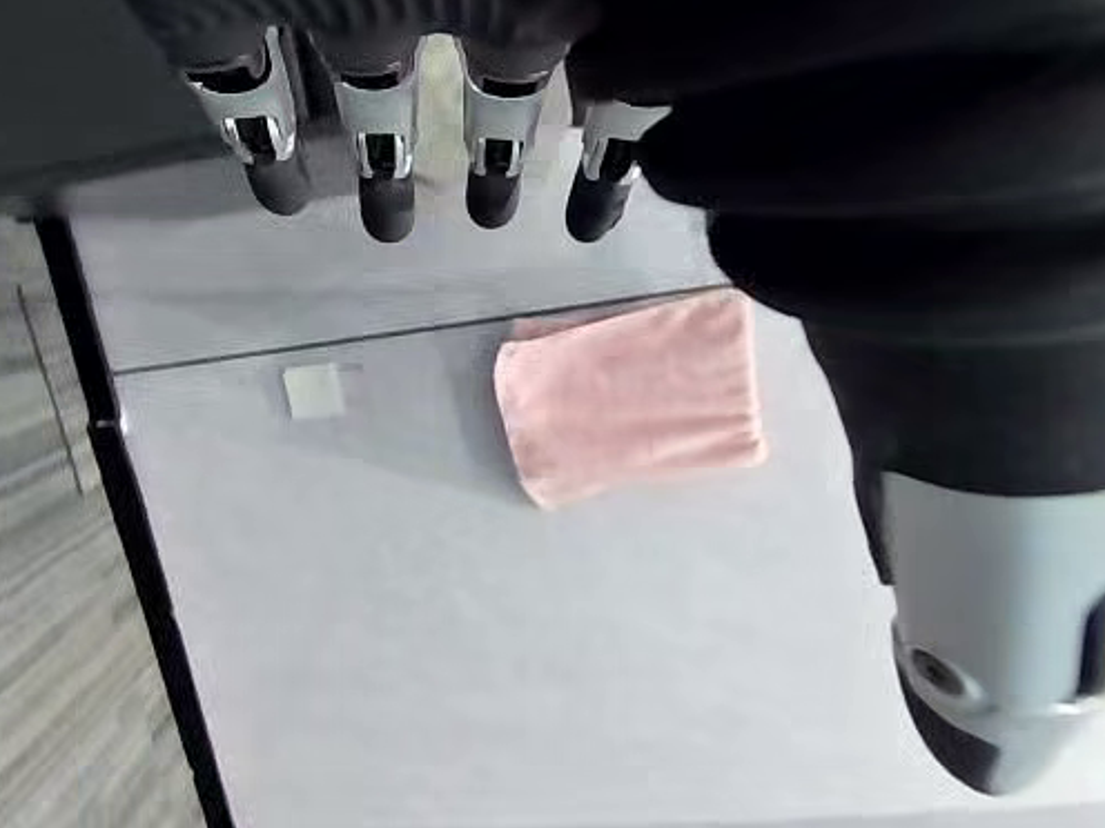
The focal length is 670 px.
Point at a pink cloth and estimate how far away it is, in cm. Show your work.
Location: (631, 397)
Edges: (504, 419), (753, 381)
Span in the image = √((753 − 504)² + (419 − 381)²) = 252 px
Actual span ≈ 34.5 cm
Distance from the camera = focal length × actual span ÷ span in the image = 670 × 34.5 ÷ 252 = 91.7 cm
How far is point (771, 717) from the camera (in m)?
1.07
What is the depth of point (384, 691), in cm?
108.6
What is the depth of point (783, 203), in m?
0.07
